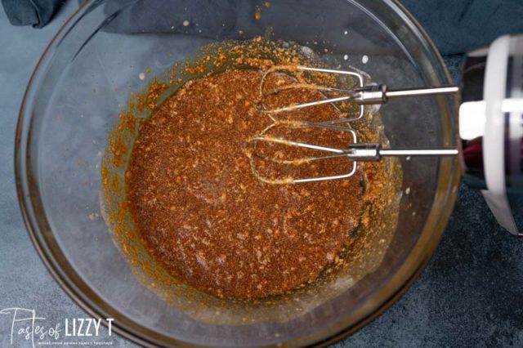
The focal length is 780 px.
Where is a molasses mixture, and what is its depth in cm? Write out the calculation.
Pixel: (231, 199)
Edges: (145, 121), (334, 265)
Span in the image = √((334 - 145)² + (265 - 121)²) = 238 px
Actual span ≈ 20.5 cm
Distance from the camera = focal length · actual span / span in the image = 780 · 20.5 / 238 = 67.2 cm
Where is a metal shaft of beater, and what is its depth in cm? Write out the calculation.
Pixel: (380, 152)
Edges: (346, 152), (458, 152)
Span in the image = 458 - 346 = 112 px
Actual span ≈ 7.9 cm
Distance from the camera = focal length · actual span / span in the image = 780 · 7.9 / 112 = 55.0 cm
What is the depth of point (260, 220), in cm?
66.2
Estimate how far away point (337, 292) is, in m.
0.644
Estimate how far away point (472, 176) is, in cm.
51.4
